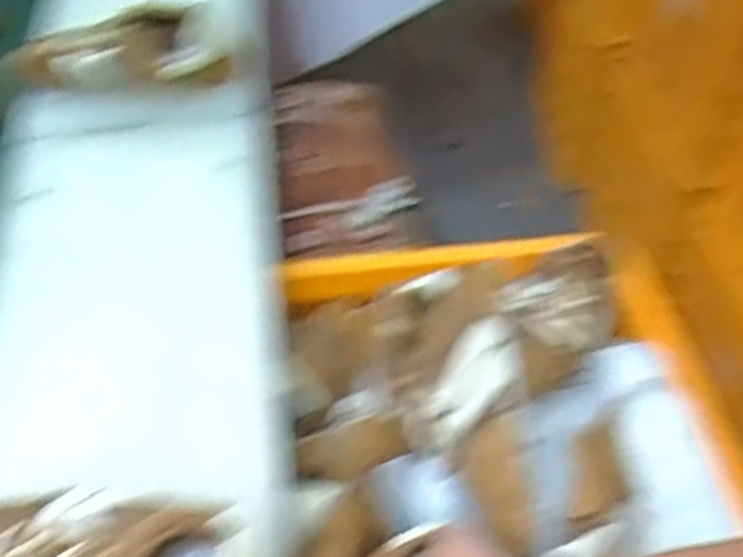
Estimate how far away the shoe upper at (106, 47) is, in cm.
86.2
